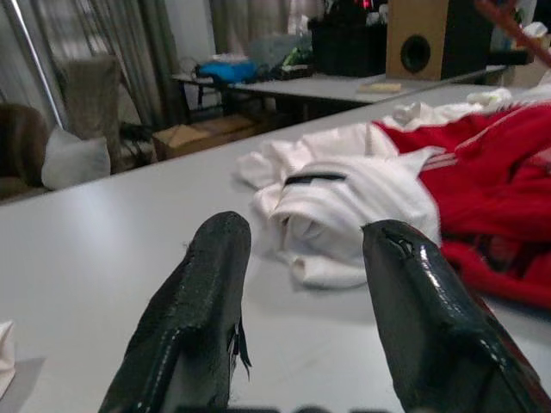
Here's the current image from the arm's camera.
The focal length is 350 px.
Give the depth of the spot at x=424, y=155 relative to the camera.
Somewhere near 33.0 centimetres.
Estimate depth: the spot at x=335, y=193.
It's roughly 29.2 centimetres from the lens.
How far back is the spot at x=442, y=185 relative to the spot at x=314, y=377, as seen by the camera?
Just about 8.6 centimetres.
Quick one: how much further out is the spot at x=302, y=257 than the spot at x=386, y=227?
Something like 21.0 centimetres.
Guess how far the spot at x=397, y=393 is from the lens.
The depth is 8.1 centimetres.
